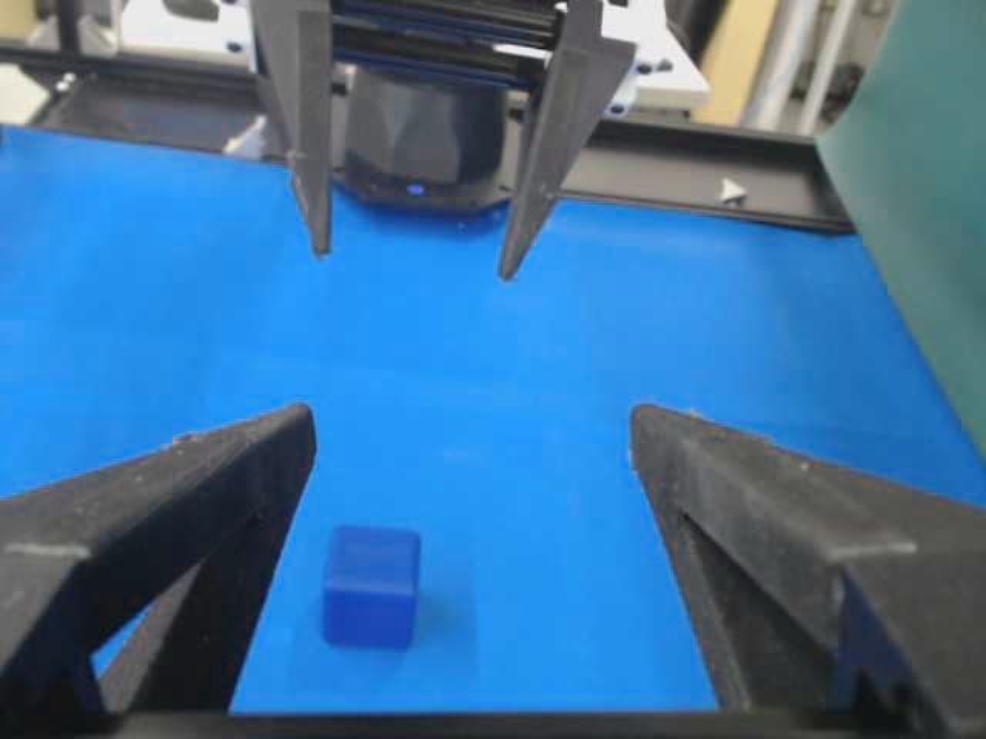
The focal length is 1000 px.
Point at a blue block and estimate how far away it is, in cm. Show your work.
Position in the image: (372, 573)
Endpoints: (367, 645), (375, 528)
Size in the image = sqrt((375 - 367)^2 + (645 - 528)^2) = 117 px
Physical size: about 5.2 cm
Depth = focal length * physical size / size in the image = 1000 * 5.2 / 117 = 44.4 cm
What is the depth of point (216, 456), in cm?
12.0
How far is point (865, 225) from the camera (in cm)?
81.9
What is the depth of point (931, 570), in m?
0.08
